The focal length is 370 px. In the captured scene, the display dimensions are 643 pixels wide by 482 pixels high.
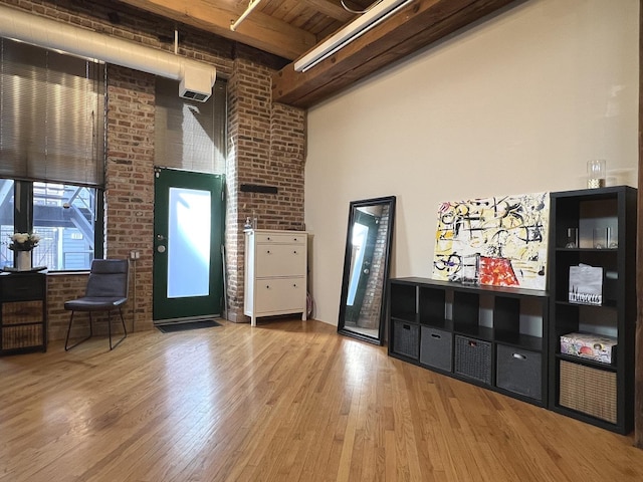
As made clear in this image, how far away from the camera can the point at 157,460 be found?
1900 millimetres

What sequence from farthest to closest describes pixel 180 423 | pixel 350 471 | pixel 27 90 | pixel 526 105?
pixel 27 90, pixel 526 105, pixel 180 423, pixel 350 471

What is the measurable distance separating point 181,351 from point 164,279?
1536 millimetres

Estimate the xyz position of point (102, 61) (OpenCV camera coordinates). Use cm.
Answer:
(-248, -204, 425)

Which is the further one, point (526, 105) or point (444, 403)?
point (526, 105)

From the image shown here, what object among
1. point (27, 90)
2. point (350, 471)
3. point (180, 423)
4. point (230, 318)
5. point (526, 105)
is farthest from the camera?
point (230, 318)

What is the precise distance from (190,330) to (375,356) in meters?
2.35

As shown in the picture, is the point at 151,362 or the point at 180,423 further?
the point at 151,362

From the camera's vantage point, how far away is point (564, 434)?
2.21 metres

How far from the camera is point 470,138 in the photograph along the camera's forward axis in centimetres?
348

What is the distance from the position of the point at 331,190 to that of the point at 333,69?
4.99ft

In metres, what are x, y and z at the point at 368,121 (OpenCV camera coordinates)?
(0.57, -1.47, 4.58)

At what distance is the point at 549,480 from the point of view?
5.82ft

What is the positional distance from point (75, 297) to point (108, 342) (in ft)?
2.29

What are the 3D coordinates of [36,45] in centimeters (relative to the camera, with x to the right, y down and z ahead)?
(-290, -199, 381)

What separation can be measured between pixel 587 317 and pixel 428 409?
1320 mm

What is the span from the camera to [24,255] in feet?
12.2

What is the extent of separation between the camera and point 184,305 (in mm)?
5137

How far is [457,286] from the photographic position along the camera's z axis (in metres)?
3.08

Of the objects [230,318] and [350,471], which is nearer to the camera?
[350,471]

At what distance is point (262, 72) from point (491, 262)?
405 cm

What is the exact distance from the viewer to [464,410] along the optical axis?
2.51m

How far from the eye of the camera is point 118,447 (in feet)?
6.59
